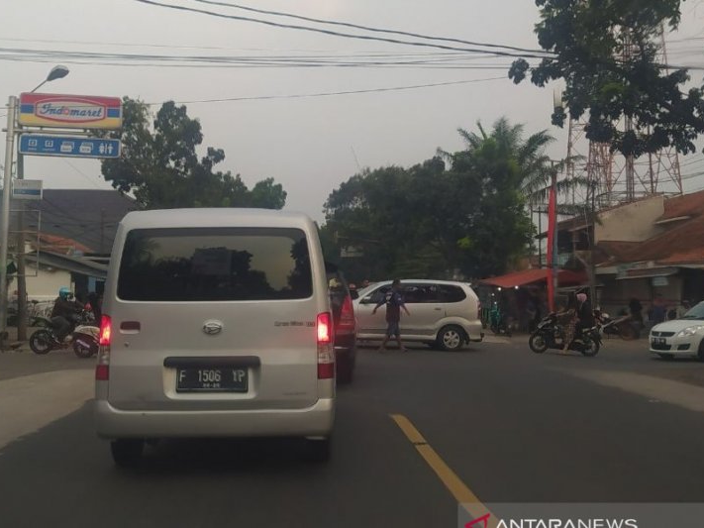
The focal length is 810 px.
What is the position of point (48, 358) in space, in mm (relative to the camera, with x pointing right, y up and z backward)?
(-7373, -2282, -19418)

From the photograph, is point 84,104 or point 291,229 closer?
point 291,229

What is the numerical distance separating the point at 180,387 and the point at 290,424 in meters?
0.94

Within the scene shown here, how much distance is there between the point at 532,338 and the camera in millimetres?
21417

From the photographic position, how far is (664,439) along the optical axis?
8.77 meters

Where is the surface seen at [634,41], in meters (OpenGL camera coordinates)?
(4.80, 3.79, -13.79)

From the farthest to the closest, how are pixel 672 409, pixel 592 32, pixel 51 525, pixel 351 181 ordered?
pixel 351 181 > pixel 592 32 > pixel 672 409 > pixel 51 525

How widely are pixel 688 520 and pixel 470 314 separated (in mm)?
14928

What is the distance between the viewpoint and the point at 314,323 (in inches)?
260

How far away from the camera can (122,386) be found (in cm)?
643

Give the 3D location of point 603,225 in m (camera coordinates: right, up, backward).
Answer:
(11.01, 1.69, -35.48)

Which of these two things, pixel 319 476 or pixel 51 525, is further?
pixel 319 476

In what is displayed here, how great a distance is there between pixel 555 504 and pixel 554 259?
2413 cm

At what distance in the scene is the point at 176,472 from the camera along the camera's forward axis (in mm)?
7032

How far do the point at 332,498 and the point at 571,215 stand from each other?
29.9 m

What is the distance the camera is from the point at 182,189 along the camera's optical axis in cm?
4531

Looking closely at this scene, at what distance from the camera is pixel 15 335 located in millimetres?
26322

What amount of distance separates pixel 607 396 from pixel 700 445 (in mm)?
3794

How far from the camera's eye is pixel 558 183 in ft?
105

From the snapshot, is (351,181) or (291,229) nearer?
(291,229)

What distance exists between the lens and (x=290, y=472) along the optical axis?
700 centimetres

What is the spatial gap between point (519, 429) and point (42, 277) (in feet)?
112

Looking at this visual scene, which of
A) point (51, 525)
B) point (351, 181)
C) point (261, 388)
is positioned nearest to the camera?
point (51, 525)
